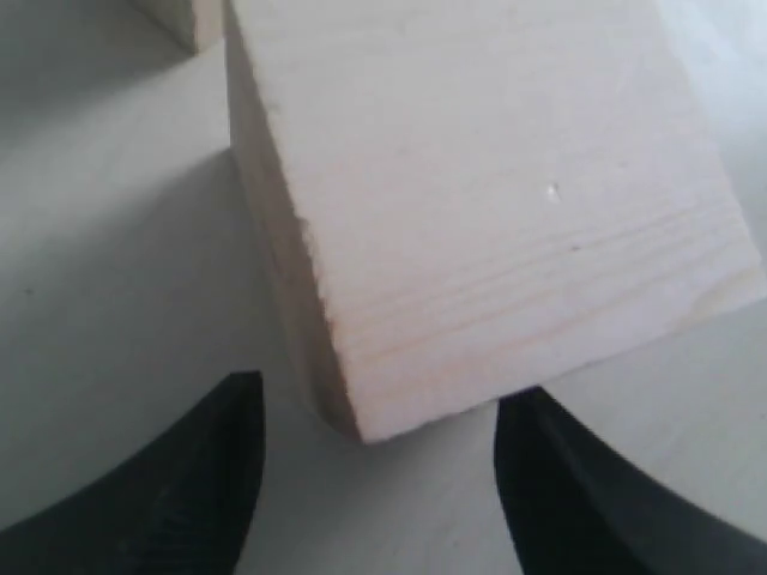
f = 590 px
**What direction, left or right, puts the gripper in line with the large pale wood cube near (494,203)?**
Right.

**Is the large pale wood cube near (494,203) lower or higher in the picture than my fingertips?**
Higher.

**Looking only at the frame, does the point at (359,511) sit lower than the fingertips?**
Yes.

